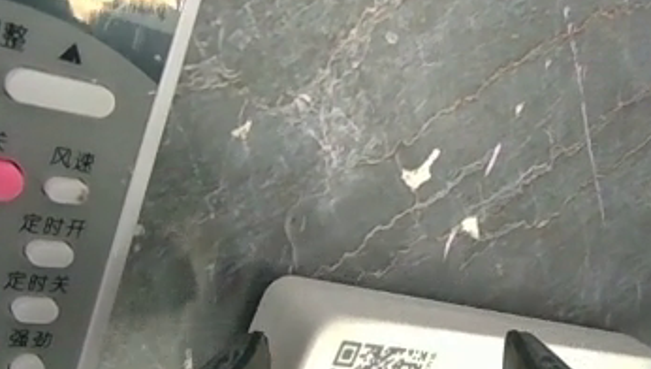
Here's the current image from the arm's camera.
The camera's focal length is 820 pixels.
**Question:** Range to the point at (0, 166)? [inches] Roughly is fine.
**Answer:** About 4 in.

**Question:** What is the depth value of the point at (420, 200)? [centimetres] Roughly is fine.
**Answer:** About 18 cm.

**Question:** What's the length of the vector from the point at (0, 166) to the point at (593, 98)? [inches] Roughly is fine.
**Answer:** About 6 in.

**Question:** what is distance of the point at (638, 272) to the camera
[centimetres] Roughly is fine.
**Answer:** About 25 cm.

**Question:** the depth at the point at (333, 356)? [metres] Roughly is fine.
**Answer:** About 0.15 m.

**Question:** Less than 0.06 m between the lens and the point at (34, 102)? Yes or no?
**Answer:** No.

